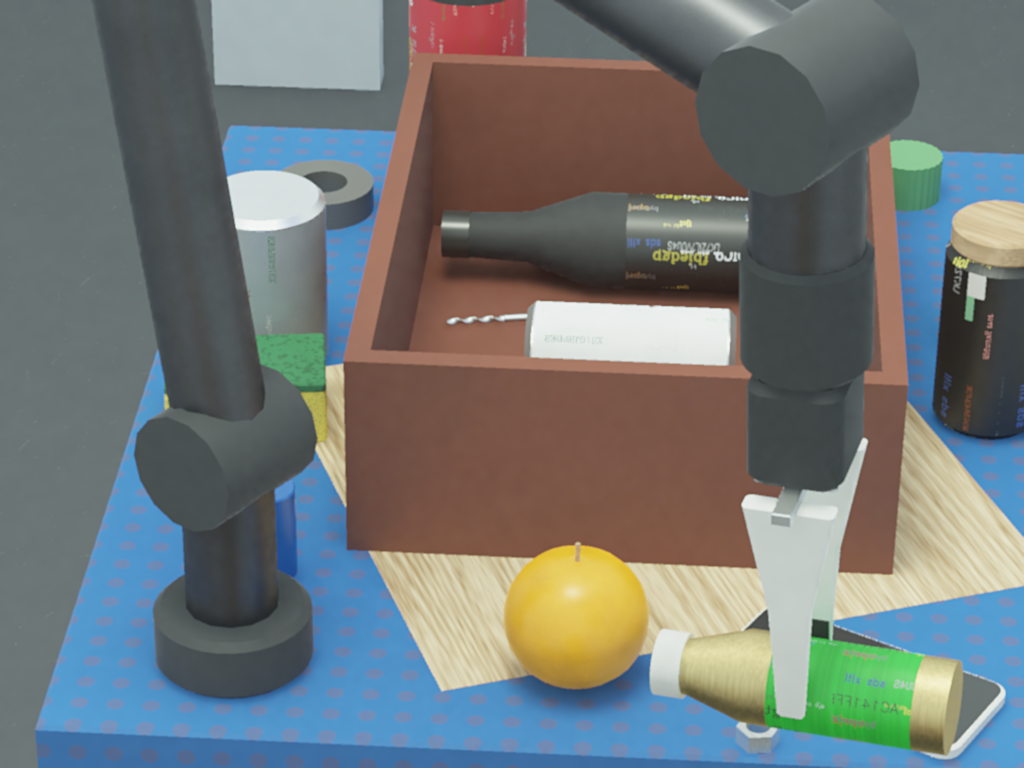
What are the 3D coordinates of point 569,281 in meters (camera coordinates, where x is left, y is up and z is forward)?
(-0.036, 0.065, 2.050)

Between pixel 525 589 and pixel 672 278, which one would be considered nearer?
pixel 525 589

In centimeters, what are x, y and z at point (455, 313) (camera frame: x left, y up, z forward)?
(3.5, 4.4, 201.2)

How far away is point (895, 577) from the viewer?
176.5cm

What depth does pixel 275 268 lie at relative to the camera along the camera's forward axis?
74.69 inches

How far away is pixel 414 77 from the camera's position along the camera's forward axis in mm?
2036

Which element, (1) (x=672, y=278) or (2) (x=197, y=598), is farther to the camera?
(1) (x=672, y=278)

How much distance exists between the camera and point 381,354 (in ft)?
5.675

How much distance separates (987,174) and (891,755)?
67.2cm

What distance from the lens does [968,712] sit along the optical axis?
1643 mm

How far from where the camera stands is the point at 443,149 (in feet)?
6.846

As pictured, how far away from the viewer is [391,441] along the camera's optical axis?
1746mm

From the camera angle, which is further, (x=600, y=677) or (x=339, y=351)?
(x=339, y=351)

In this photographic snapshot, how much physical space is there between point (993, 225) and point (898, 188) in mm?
297

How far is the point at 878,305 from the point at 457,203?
408mm

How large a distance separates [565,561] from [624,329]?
0.830 ft

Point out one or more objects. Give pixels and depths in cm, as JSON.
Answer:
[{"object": "nut", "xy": [756, 738], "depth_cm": 162.1}]

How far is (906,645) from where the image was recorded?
5.609 feet
